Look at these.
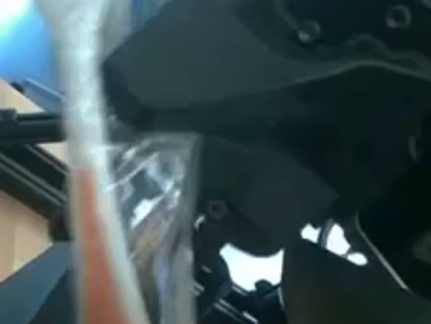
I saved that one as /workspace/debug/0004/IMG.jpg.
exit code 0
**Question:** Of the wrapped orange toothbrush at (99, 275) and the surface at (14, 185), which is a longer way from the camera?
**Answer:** The surface at (14, 185).

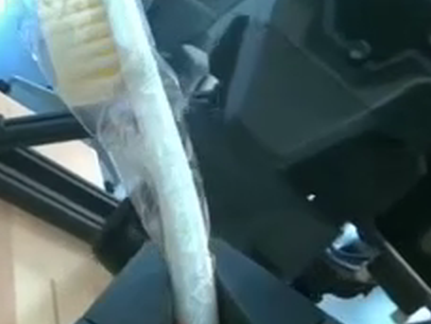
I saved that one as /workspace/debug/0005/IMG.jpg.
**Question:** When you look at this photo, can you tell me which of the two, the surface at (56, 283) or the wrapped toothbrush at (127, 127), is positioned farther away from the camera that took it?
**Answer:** The surface at (56, 283).

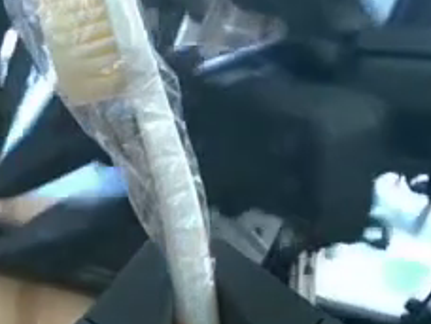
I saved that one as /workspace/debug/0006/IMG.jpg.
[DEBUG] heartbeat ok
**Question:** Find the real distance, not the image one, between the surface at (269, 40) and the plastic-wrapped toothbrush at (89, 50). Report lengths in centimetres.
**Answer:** 20.4 centimeters.

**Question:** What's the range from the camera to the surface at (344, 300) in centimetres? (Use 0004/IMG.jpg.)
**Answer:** 8.6 centimeters.

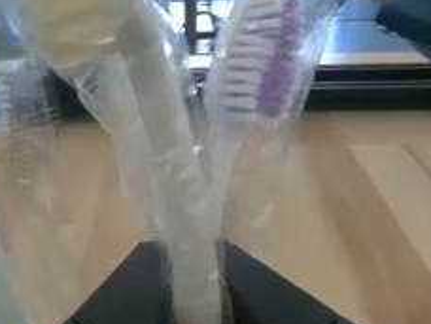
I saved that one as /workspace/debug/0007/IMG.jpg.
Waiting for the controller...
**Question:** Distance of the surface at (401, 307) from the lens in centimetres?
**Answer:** 30.2 centimeters.

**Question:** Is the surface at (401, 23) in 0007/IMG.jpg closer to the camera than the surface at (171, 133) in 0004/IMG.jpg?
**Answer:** No.

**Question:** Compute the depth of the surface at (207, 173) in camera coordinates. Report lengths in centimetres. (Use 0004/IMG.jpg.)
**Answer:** 13.9 centimeters.

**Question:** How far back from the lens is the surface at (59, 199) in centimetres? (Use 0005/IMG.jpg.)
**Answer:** 58.2 centimeters.

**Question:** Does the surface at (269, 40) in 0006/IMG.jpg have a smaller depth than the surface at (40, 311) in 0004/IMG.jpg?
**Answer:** No.

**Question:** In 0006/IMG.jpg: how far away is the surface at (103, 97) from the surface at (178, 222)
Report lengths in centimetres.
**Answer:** 2.3 centimeters.

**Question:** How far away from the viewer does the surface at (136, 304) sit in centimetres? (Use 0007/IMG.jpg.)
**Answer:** 7.8 centimeters.

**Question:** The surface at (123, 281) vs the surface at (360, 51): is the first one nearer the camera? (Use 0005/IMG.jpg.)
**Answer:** Yes.

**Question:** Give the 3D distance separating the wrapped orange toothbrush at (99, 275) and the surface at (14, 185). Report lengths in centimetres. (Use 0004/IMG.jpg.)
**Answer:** 49.1 centimeters.

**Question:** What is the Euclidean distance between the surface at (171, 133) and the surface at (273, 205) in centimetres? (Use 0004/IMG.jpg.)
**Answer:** 5.5 centimeters.

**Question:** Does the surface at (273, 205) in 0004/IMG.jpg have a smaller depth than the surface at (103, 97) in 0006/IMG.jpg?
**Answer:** No.

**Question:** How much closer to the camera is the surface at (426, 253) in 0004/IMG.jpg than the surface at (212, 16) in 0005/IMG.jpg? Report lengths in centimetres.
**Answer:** 267.6 centimeters.

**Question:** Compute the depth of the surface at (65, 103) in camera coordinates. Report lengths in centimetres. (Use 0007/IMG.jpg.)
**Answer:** 55.5 centimeters.

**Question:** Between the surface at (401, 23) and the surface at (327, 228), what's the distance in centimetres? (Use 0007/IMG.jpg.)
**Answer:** 214.8 centimeters.

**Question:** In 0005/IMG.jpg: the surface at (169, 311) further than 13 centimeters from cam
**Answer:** No.

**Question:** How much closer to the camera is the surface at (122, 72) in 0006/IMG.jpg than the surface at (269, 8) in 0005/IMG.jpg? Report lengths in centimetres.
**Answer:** 5.8 centimeters.

